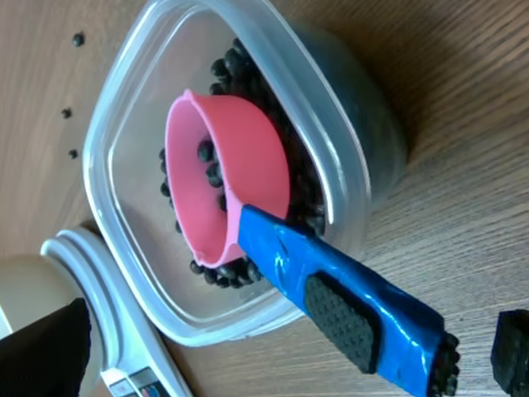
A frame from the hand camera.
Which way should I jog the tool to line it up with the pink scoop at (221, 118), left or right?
left

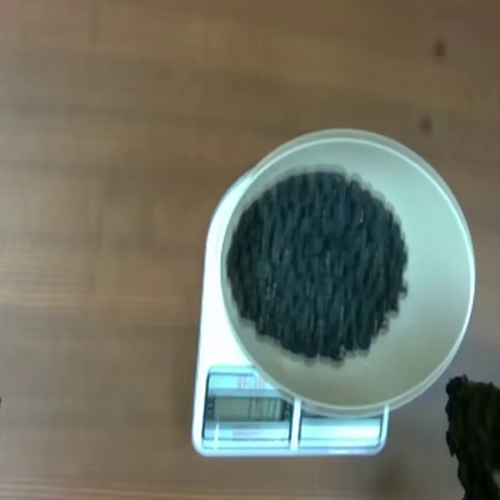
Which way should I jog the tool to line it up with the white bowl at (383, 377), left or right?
right

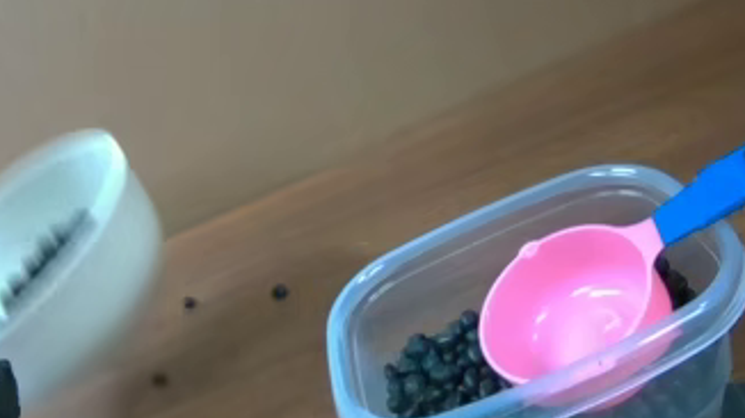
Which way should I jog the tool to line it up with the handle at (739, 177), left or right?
right

